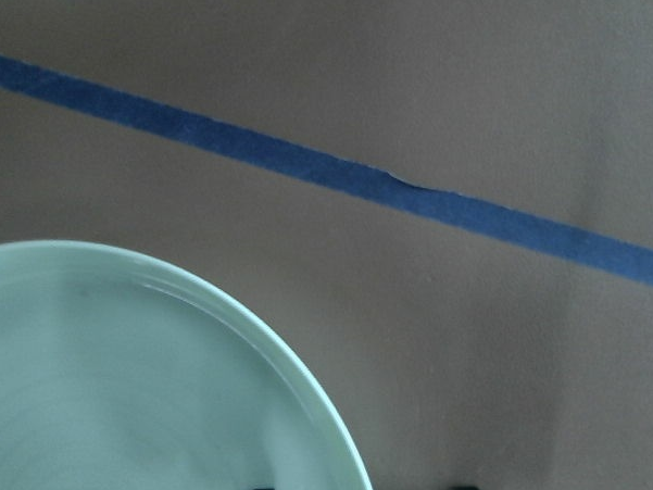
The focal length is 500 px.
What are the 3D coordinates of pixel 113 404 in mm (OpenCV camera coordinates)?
(-65, 49, 155)

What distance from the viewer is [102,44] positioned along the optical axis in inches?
6.33

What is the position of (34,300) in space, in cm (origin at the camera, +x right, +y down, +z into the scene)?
(-8.9, 1.7, 15.4)

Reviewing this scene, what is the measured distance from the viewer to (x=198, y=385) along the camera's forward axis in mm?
152

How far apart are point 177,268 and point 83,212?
43 mm

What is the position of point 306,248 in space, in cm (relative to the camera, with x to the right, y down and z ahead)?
(-0.6, 0.1, 15.4)

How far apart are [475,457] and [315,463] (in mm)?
47

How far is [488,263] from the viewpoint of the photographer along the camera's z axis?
0.149 m

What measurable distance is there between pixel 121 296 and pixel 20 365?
1.59 inches

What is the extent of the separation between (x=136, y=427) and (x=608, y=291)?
14.6cm

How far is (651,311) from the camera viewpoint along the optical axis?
0.144 metres

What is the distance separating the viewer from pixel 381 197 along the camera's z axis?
152mm

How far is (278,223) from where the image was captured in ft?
0.509

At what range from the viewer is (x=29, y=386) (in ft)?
0.518

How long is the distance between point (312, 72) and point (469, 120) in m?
0.050

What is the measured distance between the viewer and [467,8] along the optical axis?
0.149 metres

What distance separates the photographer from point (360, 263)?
0.153 meters

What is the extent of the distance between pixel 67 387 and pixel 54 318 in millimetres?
22
